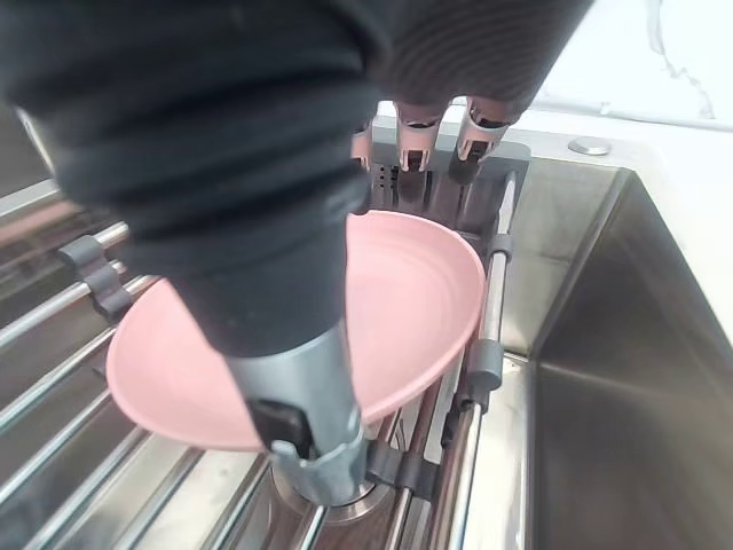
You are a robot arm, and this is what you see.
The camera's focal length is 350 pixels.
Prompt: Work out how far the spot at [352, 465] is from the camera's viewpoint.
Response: about 7.9 centimetres

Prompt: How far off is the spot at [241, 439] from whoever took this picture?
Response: about 13.6 centimetres

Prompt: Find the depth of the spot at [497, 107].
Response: about 9.2 centimetres

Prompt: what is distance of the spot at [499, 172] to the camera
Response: about 25.2 centimetres

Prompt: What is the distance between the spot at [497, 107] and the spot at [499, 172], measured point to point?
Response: about 17.6 centimetres

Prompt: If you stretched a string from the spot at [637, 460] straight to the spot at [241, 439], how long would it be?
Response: about 16.8 centimetres

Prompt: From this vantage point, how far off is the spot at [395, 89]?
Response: about 8.3 centimetres

